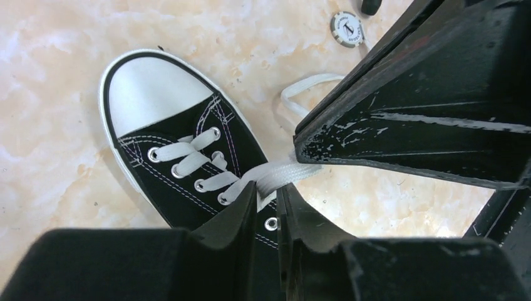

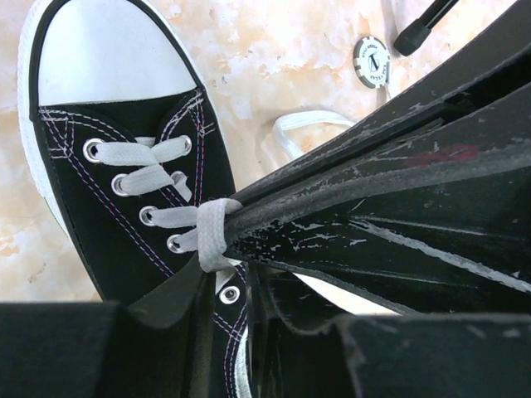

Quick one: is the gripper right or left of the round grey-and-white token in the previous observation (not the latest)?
left
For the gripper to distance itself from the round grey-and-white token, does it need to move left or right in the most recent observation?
left
